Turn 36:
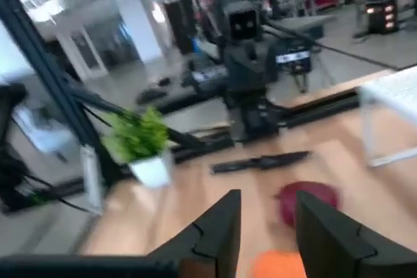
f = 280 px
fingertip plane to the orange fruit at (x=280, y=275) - 11 cm
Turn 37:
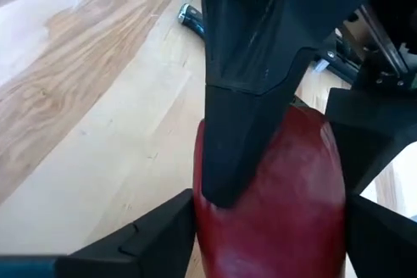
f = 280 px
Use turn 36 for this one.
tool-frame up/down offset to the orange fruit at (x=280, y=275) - 15 cm down
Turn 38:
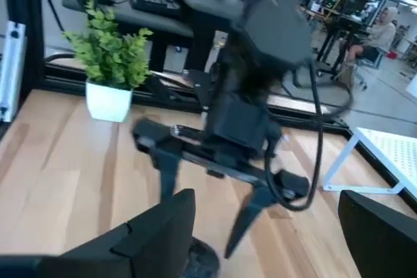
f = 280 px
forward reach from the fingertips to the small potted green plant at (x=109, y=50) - 33 cm
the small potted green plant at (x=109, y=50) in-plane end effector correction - 21 cm to the left; 6 cm up
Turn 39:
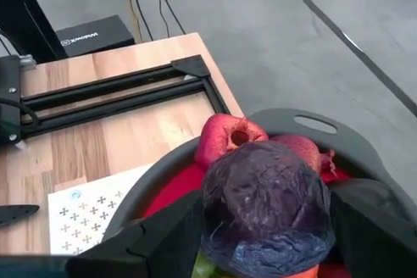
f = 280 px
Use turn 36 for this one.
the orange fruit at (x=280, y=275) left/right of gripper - Right
